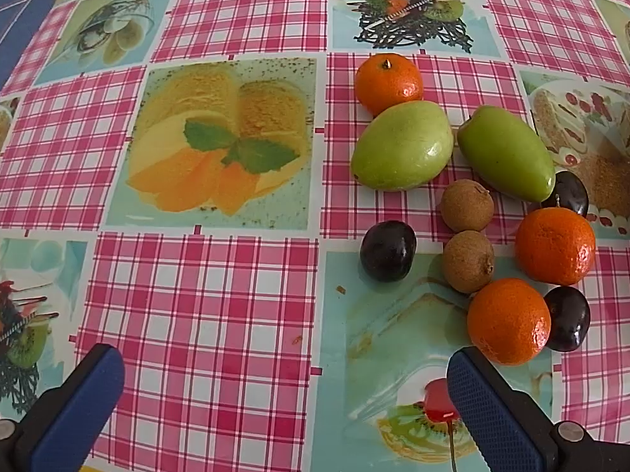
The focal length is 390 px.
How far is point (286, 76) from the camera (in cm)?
22.4
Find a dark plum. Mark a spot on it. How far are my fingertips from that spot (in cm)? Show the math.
Where the fingertips would meet: pixel (282, 334), depth ≈ 13.1 cm
Dark plum: pixel (390, 242), depth ≈ 15.8 cm
Ahead = object depth − fingertip depth = 15.8 − 13.1 = 2.7 cm
Right of the fingertips ≈ 4.5 cm
Down from the fingertips ≈ -3.1 cm
Total distance = √(ahead² + right² + down²) = √(2.7² + 4.5² + (-3.1)²) = 6.1 cm
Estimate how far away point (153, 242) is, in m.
0.198
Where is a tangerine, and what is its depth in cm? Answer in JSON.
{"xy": [386, 79], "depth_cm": 18.0}
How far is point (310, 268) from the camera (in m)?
0.181
